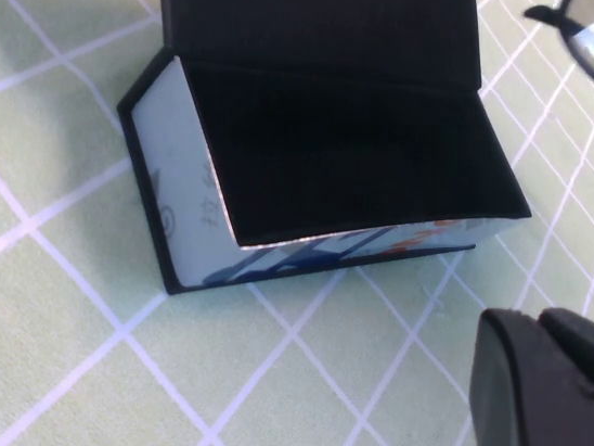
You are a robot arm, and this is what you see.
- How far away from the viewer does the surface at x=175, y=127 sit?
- 0.199 metres
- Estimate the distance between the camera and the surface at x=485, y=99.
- 0.380 metres
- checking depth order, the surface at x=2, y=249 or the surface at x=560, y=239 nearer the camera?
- the surface at x=2, y=249
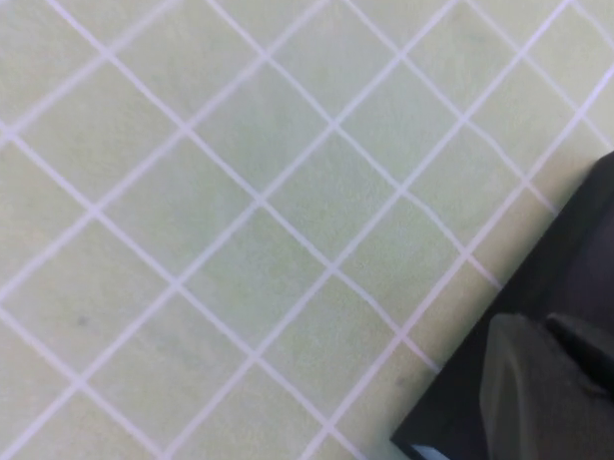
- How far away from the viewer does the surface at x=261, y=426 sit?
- 0.222 metres
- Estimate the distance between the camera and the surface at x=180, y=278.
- 0.225 metres
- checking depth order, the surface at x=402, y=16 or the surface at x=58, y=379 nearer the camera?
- the surface at x=58, y=379
